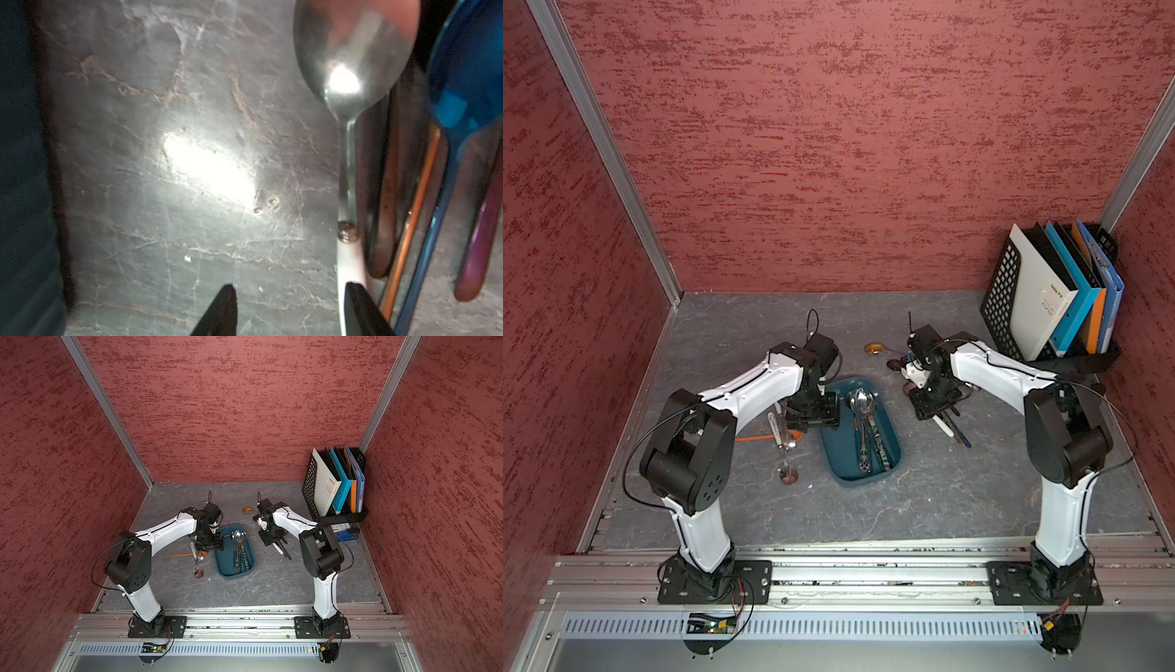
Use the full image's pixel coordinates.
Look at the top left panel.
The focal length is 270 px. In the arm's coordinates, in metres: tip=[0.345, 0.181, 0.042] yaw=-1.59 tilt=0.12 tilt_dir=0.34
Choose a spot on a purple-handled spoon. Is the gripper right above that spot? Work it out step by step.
Purple-handled spoon: at (487, 210)
Going straight down, the gripper lands at: (294, 239)
Offset right in the image ≈ 0.080 m
Offset up in the image ≈ 0.020 m
Image right, in the arm's axes = (cos(yaw), sin(yaw)) = (cos(-1.59), sin(-1.59)) = (-0.019, -1.000)
Image up, in the arm's axes = (-sin(yaw), cos(yaw)) = (1.000, -0.019)
Move = offset right × image right + offset up × image up = 0.080 × (-0.019, -1.000) + 0.020 × (1.000, -0.019) = (0.018, -0.080) m
New position = tip + move = (0.345, 0.181) + (0.018, -0.080) = (0.363, 0.101) m
Length of the move = √(0.018² + (-0.080)²) = 0.082 m
Lined up (within 0.02 m)? 0.082 ≥ 0.02, so no
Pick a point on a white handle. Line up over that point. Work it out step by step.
White handle: at (351, 264)
Going straight down, the gripper lands at: (294, 239)
Offset right in the image ≈ 0.023 m
Offset up in the image ≈ 0.001 m
Image right, in the arm's axes = (cos(yaw), sin(yaw)) = (cos(-1.59), sin(-1.59)) = (-0.019, -1.000)
Image up, in the arm's axes = (-sin(yaw), cos(yaw)) = (1.000, -0.019)
Move = offset right × image right + offset up × image up = 0.023 × (-0.019, -1.000) + 0.001 × (1.000, -0.019) = (0.001, -0.023) m
New position = tip + move = (0.345, 0.181) + (0.001, -0.023) = (0.346, 0.158) m
Length of the move = √(0.001² + (-0.023)²) = 0.023 m
Lined up before the move (within 0.02 m)? 0.023 ≥ 0.02, so no
